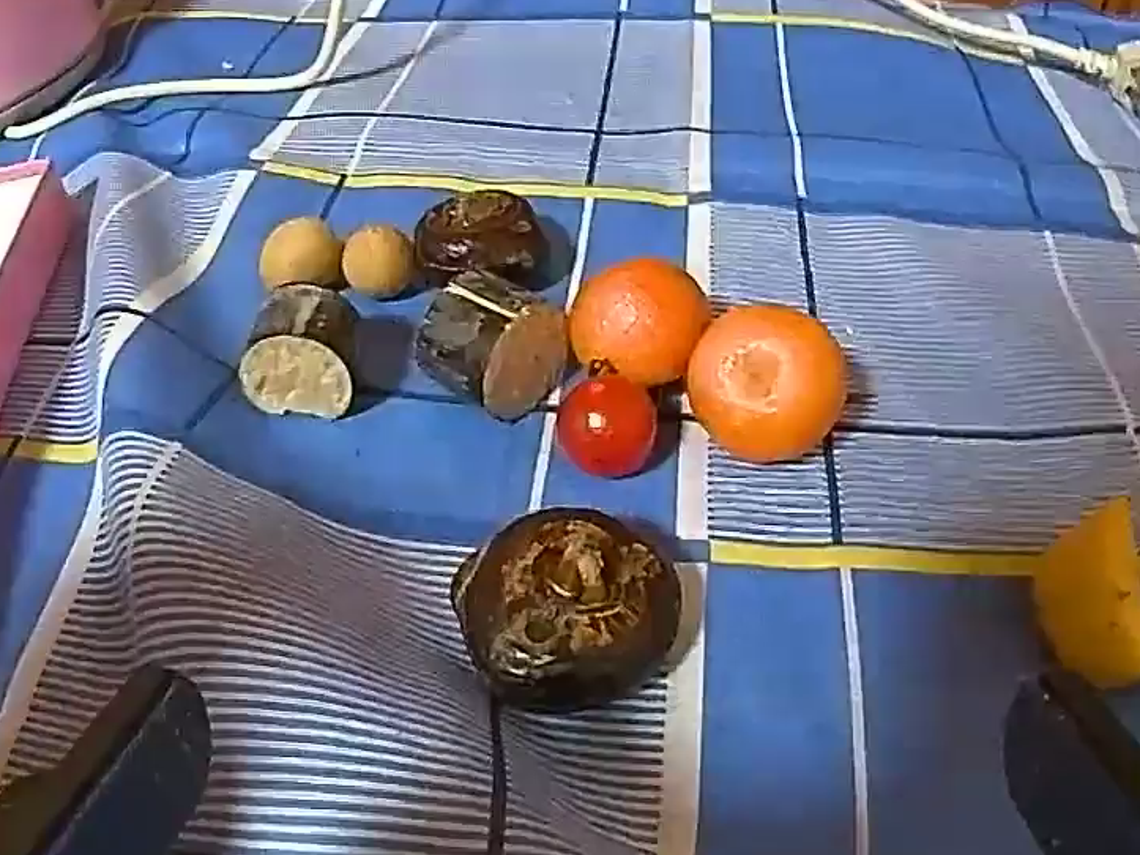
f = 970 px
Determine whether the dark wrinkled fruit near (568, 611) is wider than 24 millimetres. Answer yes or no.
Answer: Yes
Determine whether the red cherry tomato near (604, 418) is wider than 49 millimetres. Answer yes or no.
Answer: No
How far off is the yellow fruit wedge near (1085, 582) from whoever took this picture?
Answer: Roughly 20.4 centimetres.
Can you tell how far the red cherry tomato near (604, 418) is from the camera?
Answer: I'd say 24.7 centimetres.
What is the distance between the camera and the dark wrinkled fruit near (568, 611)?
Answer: I'd estimate 19.8 centimetres.
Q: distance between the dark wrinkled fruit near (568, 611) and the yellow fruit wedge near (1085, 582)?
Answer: roughly 12.0 centimetres
